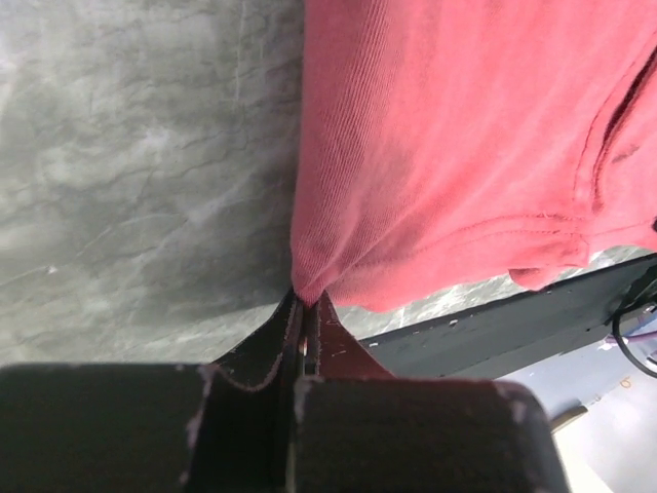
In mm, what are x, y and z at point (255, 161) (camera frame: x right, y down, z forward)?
(-19, -23, 105)

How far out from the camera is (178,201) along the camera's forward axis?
4.09 inches

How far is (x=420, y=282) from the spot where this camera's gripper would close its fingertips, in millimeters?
46

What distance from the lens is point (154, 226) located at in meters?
0.106

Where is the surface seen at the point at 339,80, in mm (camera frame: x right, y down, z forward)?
(3, -37, 89)

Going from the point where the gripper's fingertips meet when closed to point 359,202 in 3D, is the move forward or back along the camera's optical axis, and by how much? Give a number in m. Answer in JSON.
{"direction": "back", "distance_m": 0.034}

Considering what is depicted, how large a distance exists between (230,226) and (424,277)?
0.083 meters

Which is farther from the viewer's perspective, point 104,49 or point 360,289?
point 360,289

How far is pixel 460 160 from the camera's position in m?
0.125

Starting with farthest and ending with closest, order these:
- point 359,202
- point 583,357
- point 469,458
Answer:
point 583,357 > point 359,202 > point 469,458

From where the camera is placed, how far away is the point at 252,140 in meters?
0.100

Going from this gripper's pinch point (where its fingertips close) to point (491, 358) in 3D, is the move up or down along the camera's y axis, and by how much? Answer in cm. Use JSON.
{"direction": "down", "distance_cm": 6.3}

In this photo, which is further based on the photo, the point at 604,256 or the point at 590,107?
the point at 604,256

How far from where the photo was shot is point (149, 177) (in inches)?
3.78

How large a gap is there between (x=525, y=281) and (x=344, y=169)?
0.439ft

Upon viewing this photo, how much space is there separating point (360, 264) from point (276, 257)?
0.030 m

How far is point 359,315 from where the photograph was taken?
0.598 ft

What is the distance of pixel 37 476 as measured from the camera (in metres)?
0.029

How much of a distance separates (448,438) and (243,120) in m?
0.084

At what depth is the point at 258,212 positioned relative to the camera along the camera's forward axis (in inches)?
4.60

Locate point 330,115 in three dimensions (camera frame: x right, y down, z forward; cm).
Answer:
(0.1, -3.1, 9.4)

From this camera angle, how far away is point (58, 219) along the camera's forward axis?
94 mm

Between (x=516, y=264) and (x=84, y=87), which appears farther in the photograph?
(x=516, y=264)

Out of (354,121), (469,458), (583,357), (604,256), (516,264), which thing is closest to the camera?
(469,458)

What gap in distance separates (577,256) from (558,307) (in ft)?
0.355

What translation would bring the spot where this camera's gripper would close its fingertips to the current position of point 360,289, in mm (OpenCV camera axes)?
(19, -3, 2)

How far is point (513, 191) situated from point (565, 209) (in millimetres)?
39
